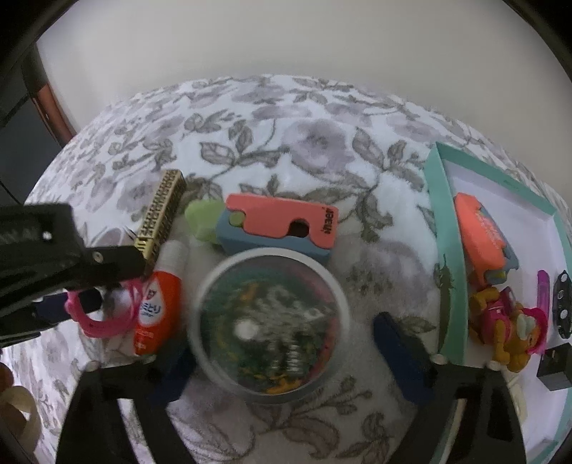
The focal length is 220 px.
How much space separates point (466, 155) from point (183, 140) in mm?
293

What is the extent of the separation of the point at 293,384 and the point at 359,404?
0.168 feet

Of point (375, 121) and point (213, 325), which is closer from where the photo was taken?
point (213, 325)

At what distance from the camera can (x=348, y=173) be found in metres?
0.164

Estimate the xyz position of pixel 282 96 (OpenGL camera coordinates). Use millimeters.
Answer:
(-10, 205, -238)

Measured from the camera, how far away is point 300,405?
9.5cm

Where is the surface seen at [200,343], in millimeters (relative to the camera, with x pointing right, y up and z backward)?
(-38, -39, -82)

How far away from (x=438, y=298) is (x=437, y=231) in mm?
50

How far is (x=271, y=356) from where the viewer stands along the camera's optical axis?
78 mm

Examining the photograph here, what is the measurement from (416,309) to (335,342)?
6.9 centimetres

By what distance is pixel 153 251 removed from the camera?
0.125 metres

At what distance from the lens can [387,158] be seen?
17.2 centimetres

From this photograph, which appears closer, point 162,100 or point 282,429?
point 282,429

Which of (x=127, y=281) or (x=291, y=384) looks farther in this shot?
(x=127, y=281)

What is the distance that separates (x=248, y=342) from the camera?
0.081 metres

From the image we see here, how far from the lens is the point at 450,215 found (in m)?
0.112

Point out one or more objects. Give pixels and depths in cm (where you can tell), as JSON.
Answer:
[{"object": "coral block", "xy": [282, 228], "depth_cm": 12.0}, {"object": "round jar", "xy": [268, 321], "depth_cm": 8.4}, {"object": "teal tray", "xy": [443, 221], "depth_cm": 12.3}, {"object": "toy dog", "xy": [507, 328]}]

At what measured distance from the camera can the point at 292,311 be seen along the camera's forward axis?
0.280 feet
